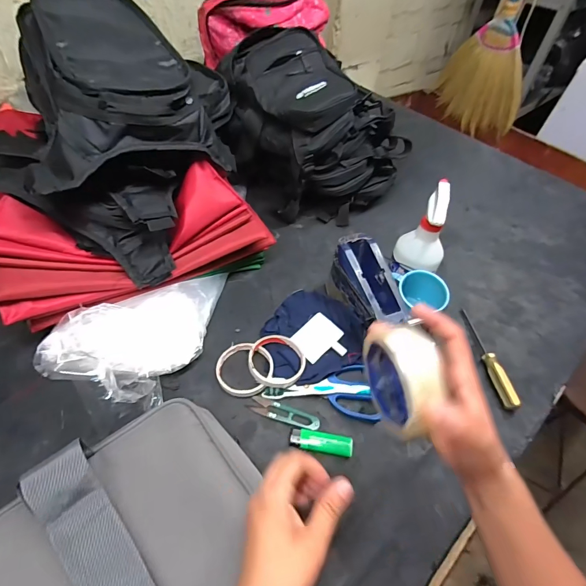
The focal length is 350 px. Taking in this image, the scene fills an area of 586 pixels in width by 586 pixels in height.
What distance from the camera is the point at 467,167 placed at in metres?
0.89

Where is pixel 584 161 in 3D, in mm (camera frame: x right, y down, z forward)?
(1159, -523, 1380)

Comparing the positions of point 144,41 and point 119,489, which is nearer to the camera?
point 119,489

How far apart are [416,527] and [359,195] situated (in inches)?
22.78

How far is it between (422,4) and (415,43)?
142 millimetres

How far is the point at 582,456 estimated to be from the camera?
51.64 inches

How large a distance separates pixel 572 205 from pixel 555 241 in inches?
5.87

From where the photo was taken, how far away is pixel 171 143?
0.49 m

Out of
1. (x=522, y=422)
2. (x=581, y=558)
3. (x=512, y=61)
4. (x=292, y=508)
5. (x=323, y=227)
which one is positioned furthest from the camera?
(x=512, y=61)

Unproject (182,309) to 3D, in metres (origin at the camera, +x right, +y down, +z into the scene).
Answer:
(-0.164, 0.024, 0.517)

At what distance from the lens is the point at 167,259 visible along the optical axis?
0.54 m

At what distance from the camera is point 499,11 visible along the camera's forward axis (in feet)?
4.43

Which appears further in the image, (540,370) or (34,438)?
(540,370)

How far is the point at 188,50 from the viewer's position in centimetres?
104.5

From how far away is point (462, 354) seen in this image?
11.57 inches

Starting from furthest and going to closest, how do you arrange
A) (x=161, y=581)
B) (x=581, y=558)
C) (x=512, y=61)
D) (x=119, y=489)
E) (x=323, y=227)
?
(x=512, y=61) → (x=581, y=558) → (x=323, y=227) → (x=119, y=489) → (x=161, y=581)

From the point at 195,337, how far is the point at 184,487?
212mm

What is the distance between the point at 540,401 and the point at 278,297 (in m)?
0.43

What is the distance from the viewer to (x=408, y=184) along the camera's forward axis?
2.814ft

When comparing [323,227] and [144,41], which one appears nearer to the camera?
[144,41]

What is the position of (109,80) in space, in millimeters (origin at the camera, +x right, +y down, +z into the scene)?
(-243, -282, 460)

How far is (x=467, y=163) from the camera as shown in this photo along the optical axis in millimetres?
903

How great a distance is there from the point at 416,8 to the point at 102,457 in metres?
1.94
